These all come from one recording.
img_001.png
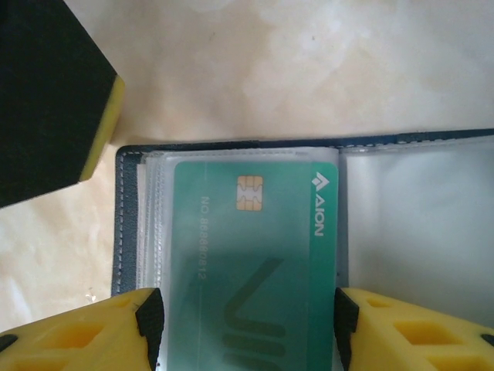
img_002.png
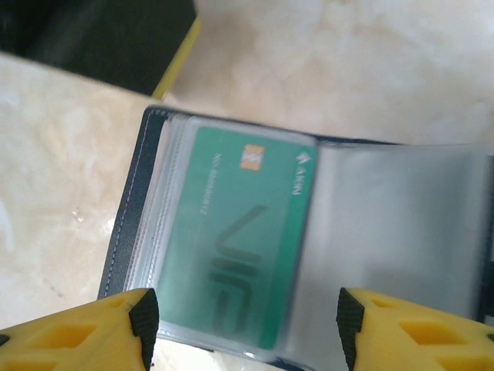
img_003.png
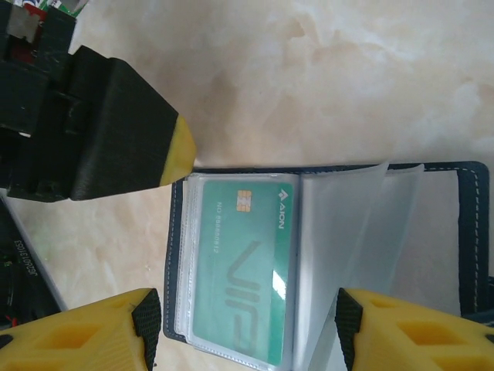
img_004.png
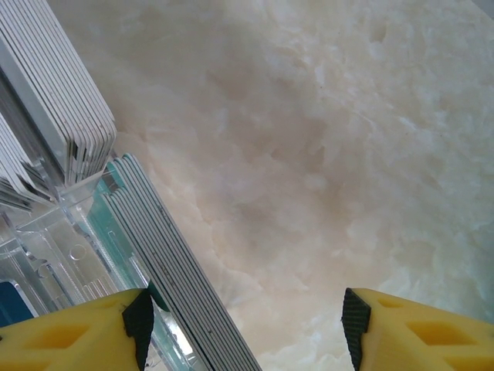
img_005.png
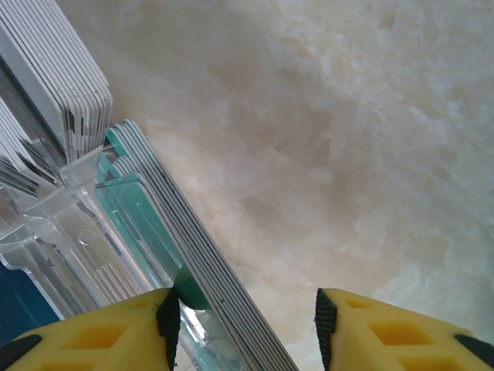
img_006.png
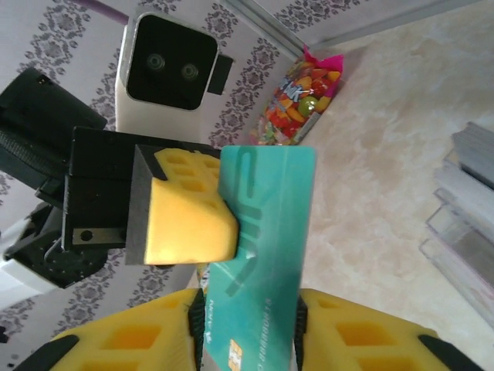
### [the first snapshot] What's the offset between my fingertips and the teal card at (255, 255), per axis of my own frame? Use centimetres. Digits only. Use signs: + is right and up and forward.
[0.2, 1.4, 0.5]

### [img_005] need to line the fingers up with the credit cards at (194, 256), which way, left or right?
left

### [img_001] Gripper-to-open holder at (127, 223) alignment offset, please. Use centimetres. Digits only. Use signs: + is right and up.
[-4.9, 0.6]

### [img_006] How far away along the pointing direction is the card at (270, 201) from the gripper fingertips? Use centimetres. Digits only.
0.8

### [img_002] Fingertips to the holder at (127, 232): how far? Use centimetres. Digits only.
7.3

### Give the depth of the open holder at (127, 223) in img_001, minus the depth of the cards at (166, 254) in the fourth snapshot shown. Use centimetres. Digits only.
3.2

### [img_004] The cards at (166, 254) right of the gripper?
nope

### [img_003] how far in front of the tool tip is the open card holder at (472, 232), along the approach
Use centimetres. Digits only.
3.1

